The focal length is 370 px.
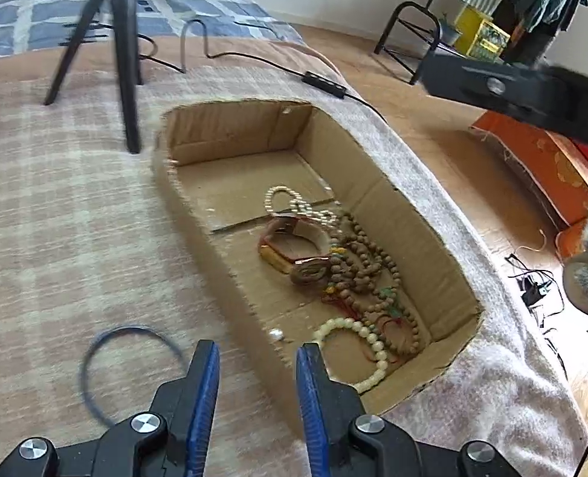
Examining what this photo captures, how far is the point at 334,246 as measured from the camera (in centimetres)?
28.6

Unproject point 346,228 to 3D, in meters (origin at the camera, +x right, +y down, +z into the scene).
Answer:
(0.049, -0.010, 0.347)

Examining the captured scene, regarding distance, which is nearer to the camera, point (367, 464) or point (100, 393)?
point (367, 464)

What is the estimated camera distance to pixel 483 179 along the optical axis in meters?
1.370

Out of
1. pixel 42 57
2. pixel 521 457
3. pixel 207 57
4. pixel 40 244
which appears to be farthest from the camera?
pixel 207 57

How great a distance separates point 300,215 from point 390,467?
256 mm

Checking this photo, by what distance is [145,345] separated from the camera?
21.9 centimetres

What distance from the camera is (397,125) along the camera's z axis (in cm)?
134.8

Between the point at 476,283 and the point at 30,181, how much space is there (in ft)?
1.505

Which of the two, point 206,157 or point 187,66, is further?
point 187,66

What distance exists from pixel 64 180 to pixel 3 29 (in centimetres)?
45.8

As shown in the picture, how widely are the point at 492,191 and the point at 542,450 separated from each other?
1.264 m

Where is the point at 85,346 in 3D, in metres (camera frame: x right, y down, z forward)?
(-0.131, 0.068, 0.202)

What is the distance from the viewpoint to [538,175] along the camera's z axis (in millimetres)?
1388

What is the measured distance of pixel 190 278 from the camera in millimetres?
262

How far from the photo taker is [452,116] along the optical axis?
169.4cm

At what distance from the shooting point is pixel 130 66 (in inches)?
11.52

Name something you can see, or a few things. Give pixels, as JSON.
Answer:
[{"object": "blue ring", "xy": [127, 361]}]
